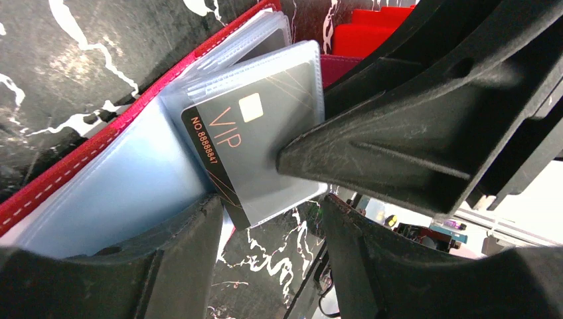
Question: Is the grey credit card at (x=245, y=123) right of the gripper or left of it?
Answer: left

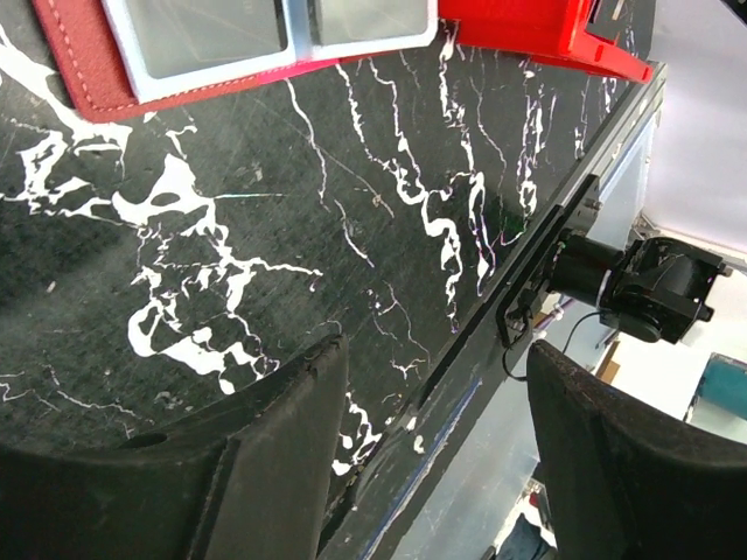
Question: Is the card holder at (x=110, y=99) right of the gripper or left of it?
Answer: left

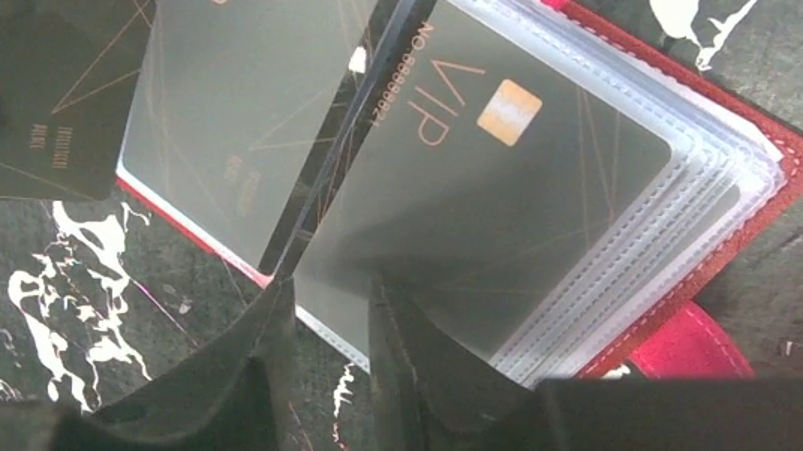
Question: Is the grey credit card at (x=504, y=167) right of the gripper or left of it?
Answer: right

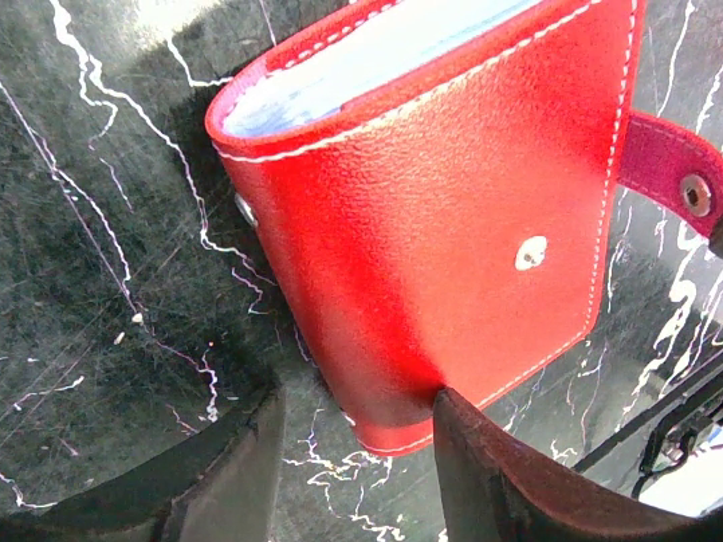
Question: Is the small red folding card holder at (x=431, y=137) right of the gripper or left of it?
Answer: right

